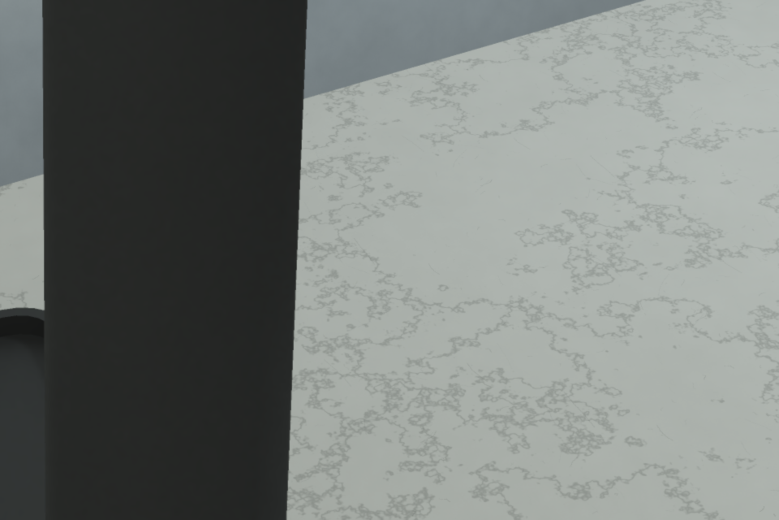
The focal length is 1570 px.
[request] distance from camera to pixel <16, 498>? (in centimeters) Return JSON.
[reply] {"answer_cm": 71.9}
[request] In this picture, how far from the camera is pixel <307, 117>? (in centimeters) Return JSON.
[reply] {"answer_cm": 107.1}
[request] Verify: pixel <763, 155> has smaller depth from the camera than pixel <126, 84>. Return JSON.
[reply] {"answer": false}
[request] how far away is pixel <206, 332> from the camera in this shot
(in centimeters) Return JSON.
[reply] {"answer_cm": 33.7}
